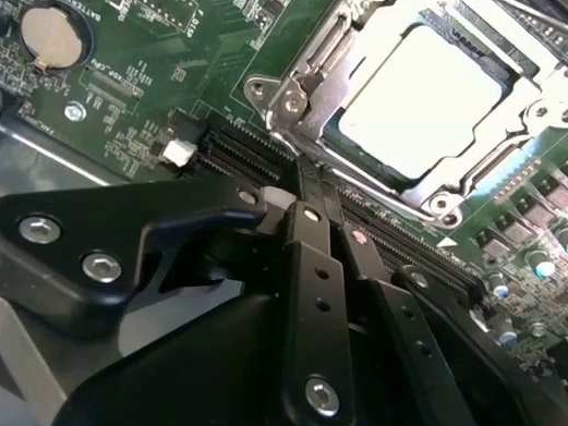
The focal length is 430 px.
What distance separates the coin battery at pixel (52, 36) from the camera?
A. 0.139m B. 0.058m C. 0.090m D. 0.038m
A.
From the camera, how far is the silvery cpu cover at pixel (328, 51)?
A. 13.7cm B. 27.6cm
A.
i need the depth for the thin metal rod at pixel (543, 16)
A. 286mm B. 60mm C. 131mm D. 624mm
C.
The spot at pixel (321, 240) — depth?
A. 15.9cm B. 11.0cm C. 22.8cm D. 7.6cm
B.
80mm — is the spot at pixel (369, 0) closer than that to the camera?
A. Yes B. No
B.
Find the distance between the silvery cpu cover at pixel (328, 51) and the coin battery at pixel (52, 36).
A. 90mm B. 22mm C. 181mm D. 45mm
A.
